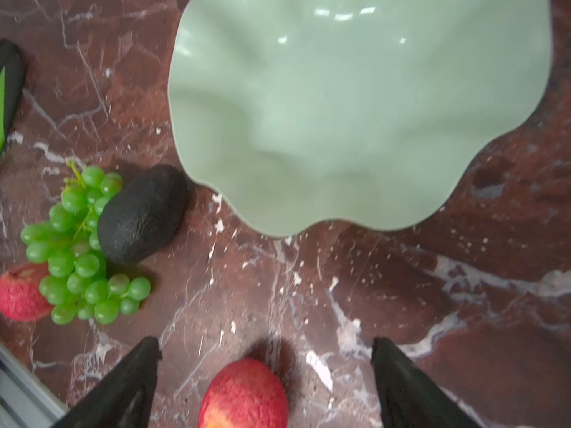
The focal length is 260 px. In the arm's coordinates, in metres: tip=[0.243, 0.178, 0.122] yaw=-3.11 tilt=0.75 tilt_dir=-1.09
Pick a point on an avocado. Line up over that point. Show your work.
Avocado: at (142, 215)
Spot straight below the gripper: (315, 299)
Error right in the image: about -0.128 m
Error up in the image: about 0.061 m
Image right, in the arm's axes = (cos(yaw), sin(yaw)) = (cos(-3.11), sin(-3.11)) = (-1.000, -0.032)
Image up, in the arm's axes = (-sin(yaw), cos(yaw)) = (0.032, -1.000)
Move = error right * image right + error up * image up = -0.128 * (-1.000, -0.032) + 0.061 * (0.032, -1.000) = (0.130, -0.057) m
Goal = tip + move = (0.243, 0.178) + (0.130, -0.057) = (0.373, 0.121) m
Length of the move = sqrt(0.130^2 + (-0.057)^2) = 0.142 m
Lined up before moving (within 0.02 m)? 0.142 >= 0.02, so no
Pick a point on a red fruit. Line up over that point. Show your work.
Red fruit: at (244, 401)
Spot straight below the gripper: (315, 299)
Error right in the image: about -0.040 m
Error up in the image: about -0.054 m
Image right, in the arm's axes = (cos(yaw), sin(yaw)) = (cos(-3.11), sin(-3.11)) = (-1.000, -0.032)
Image up, in the arm's axes = (-sin(yaw), cos(yaw)) = (0.032, -1.000)
Move = error right * image right + error up * image up = -0.040 * (-1.000, -0.032) + (-0.054) * (0.032, -1.000) = (0.038, 0.055) m
Goal = tip + move = (0.243, 0.178) + (0.038, 0.055) = (0.281, 0.233) m
Length of the move = sqrt(0.038^2 + 0.055^2) = 0.067 m
Lined up before moving (within 0.02 m)? 0.067 >= 0.02, so no
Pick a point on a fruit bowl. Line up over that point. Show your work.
Fruit bowl: at (346, 81)
Spot straight below the gripper: (315, 299)
Error right in the image: about 0.034 m
Error up in the image: about 0.159 m
Image right, in the arm's axes = (cos(yaw), sin(yaw)) = (cos(-3.11), sin(-3.11)) = (-1.000, -0.032)
Image up, in the arm's axes = (-sin(yaw), cos(yaw)) = (0.032, -1.000)
Move = error right * image right + error up * image up = 0.034 * (-1.000, -0.032) + 0.159 * (0.032, -1.000) = (-0.029, -0.160) m
Goal = tip + move = (0.243, 0.178) + (-0.029, -0.160) = (0.214, 0.018) m
Length of the move = sqrt((-0.029)^2 + (-0.160)^2) = 0.163 m
Lined up before moving (within 0.02 m)? 0.163 >= 0.02, so no
